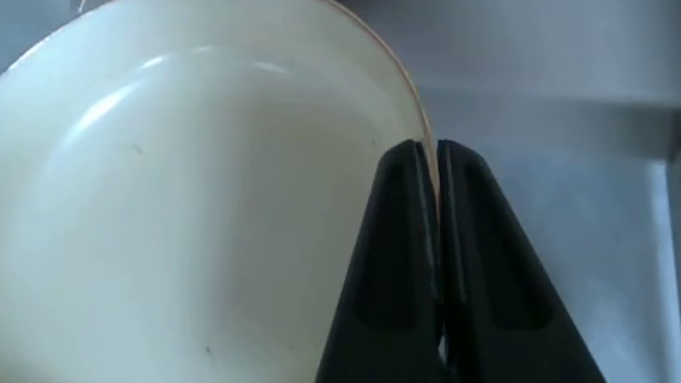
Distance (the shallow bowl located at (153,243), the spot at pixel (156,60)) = 6 centimeters
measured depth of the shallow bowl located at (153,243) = 17 centimeters
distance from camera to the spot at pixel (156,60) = 18 centimeters
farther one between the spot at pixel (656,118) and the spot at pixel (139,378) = The spot at pixel (656,118)
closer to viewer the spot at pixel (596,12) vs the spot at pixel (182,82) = The spot at pixel (182,82)
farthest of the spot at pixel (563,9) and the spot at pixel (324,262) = The spot at pixel (563,9)
